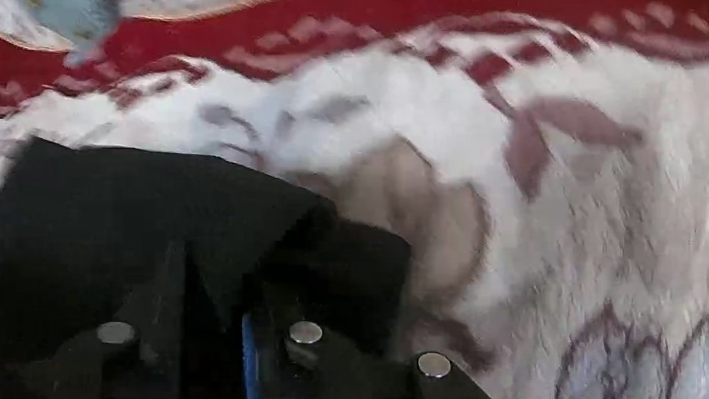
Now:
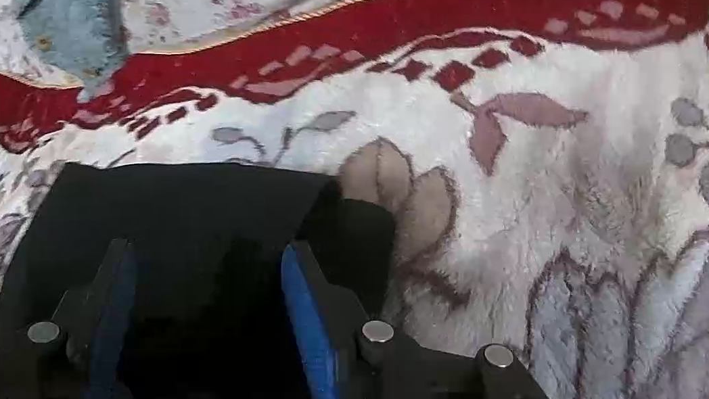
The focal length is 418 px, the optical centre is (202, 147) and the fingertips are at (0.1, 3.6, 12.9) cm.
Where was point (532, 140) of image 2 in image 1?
[579, 158]
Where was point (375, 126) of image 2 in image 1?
[391, 121]
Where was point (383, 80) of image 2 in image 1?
[404, 64]
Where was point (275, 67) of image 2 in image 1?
[278, 40]
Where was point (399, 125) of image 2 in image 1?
[421, 122]
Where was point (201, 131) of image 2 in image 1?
[190, 108]
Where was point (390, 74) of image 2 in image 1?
[412, 59]
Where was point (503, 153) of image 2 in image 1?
[546, 171]
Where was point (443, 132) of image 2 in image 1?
[474, 137]
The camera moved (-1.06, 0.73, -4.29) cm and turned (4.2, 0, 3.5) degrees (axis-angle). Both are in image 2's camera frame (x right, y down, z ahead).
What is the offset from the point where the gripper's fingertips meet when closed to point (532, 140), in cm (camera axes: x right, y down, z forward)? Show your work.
Same point in image 1: (579, 158)
Lens distortion: too large to triangulate
Depth ≈ 16.0 cm
Right of the camera ≈ 16.4 cm
Down from the camera ≈ -0.4 cm
Offset = (right, down, depth) − fingertips = (16.4, -0.4, 16.0) − (0.1, 3.6, 12.9) = (16.3, -4.0, 3.1) cm
Between the fingers? no
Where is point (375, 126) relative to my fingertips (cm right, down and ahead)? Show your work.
Same point in image 1: (391, 121)
Lens distortion: too large to triangulate
Depth ≈ 22.9 cm
Right of the camera ≈ 10.1 cm
Down from the camera ≈ -1.2 cm
Offset = (right, down, depth) − fingertips = (10.1, -1.2, 22.9) − (0.1, 3.6, 12.9) = (10.0, -4.8, 10.0) cm
Between the fingers? no
